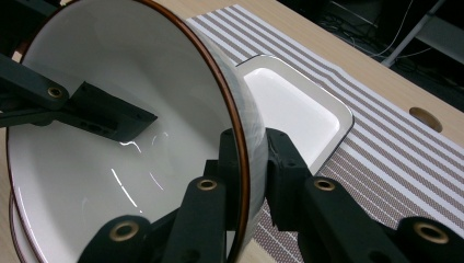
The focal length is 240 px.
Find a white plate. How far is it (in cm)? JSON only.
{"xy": [302, 111], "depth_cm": 29.5}
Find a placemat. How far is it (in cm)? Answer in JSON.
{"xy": [395, 162], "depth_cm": 27.9}
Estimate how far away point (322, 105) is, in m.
0.307
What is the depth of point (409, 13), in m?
1.568
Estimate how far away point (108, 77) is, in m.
0.135
